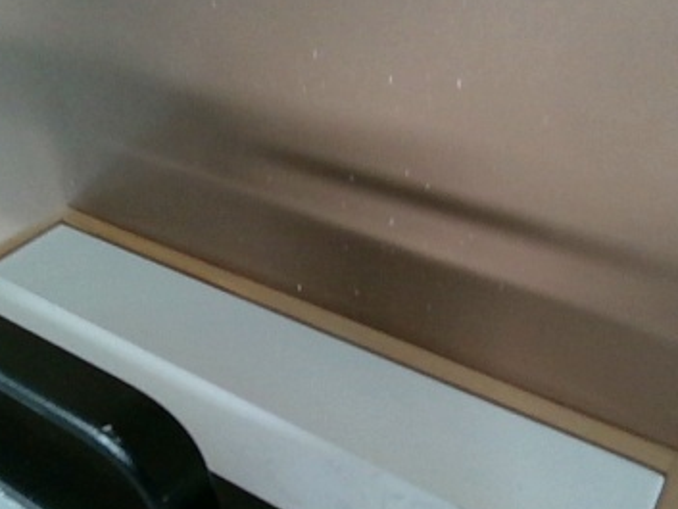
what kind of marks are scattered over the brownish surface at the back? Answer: small white specks
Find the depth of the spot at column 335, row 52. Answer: about 255 mm
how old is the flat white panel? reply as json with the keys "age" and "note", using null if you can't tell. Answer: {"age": null, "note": "can't tell its age from the photo"}
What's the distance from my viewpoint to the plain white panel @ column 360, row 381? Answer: about 295 mm
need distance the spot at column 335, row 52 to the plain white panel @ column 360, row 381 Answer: about 126 mm
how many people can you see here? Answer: none
